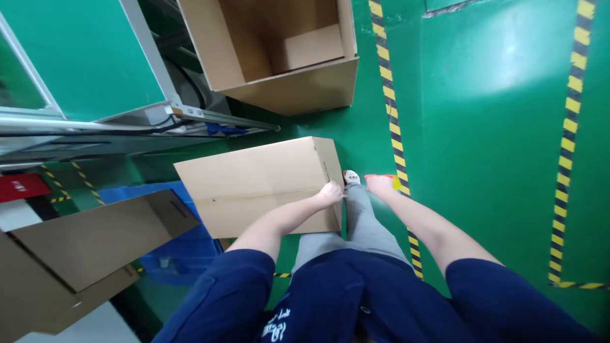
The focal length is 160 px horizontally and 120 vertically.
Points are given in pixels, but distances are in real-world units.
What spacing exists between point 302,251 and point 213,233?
1.427ft

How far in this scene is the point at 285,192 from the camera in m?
0.595

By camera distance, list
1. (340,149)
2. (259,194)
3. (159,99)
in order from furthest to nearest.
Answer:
1. (340,149)
2. (259,194)
3. (159,99)

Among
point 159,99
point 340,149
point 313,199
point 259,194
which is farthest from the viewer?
point 340,149

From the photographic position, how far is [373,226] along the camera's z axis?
0.583m

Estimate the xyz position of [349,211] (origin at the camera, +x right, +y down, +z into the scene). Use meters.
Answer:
(0.210, 0.251, 0.728)

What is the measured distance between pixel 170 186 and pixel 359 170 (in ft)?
5.580

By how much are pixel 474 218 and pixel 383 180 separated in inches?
39.35

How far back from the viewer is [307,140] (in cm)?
49.7

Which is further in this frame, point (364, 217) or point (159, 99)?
point (364, 217)

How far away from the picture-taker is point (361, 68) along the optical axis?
0.845 metres

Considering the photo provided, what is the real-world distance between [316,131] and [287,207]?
913 millimetres

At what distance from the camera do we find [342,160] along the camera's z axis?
3.637 feet

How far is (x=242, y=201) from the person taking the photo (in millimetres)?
657

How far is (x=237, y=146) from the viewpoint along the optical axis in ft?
4.537

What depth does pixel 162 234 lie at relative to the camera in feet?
4.230

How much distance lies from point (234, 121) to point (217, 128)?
0.122 meters

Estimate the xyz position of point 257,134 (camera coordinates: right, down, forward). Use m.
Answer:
(-0.360, -0.376, 1.239)

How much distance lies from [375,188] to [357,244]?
0.252m

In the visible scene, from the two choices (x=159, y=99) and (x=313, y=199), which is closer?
(x=313, y=199)

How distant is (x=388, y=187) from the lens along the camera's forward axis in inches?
17.70

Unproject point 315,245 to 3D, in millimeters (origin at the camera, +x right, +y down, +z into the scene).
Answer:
(39, 354, 575)

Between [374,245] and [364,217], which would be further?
[364,217]
